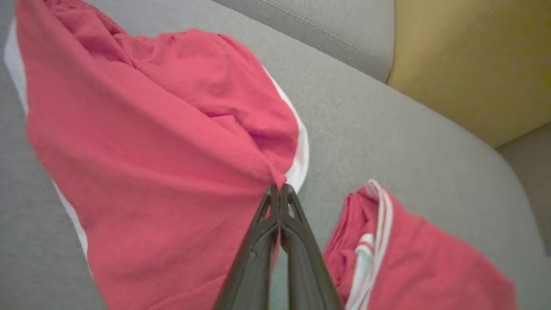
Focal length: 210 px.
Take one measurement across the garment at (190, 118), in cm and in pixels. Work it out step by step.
True size ≈ 19.0 cm
Edge pixels: (55, 182), (272, 80)
Size in the image = sqrt((272 - 55)^2 + (182 - 80)^2) = 240 px
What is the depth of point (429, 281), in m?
0.168
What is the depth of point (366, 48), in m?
0.457
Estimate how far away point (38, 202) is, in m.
0.150
